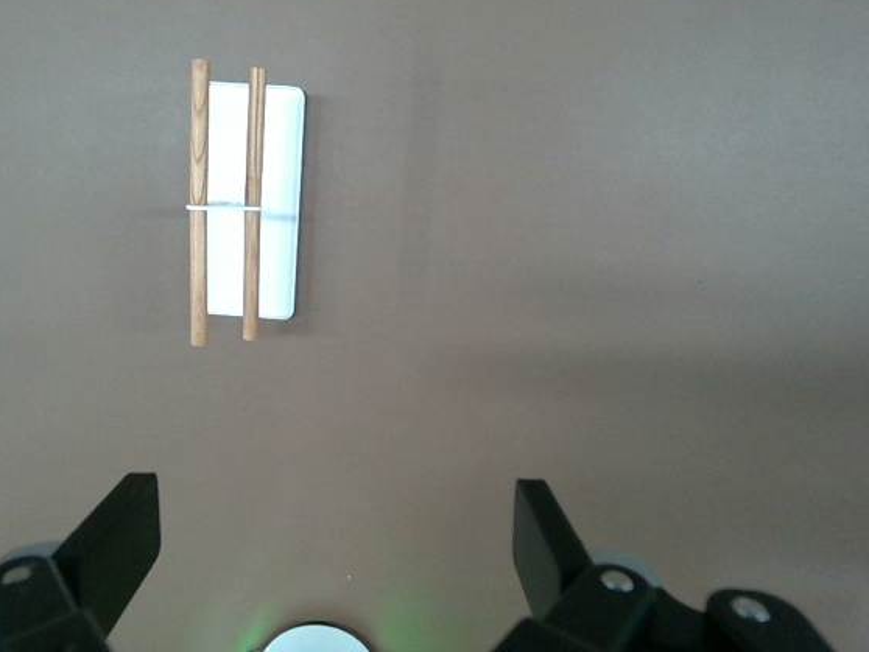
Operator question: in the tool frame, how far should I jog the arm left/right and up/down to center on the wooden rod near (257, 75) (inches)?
Left 3.6 inches / up 8.3 inches.

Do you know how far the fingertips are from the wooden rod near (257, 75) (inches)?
17.1 inches.

